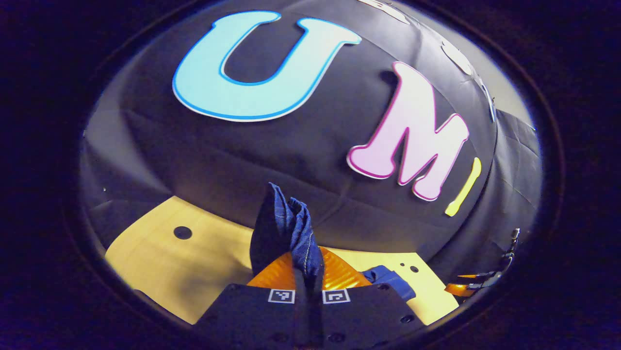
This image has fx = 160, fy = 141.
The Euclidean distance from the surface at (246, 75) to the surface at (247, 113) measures 8.7 cm.
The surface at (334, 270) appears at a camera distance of 9.2 cm.
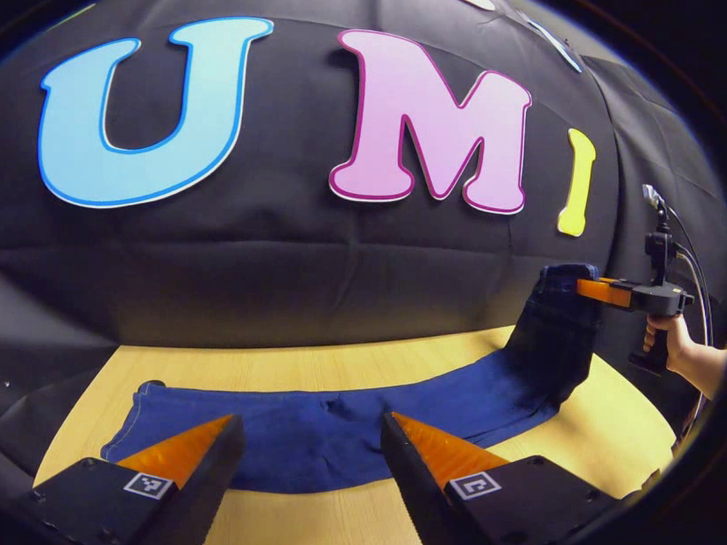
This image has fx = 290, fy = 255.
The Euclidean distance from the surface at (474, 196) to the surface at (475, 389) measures 37.1 cm.
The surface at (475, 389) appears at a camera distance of 44.8 cm.
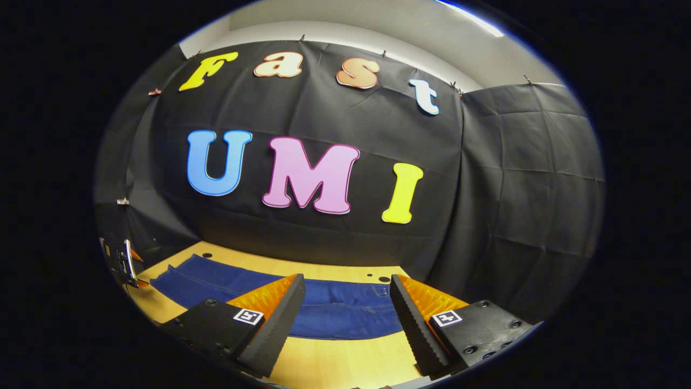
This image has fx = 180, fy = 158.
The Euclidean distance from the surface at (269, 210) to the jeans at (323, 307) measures 47.4 cm.
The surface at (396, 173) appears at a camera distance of 76.3 cm.
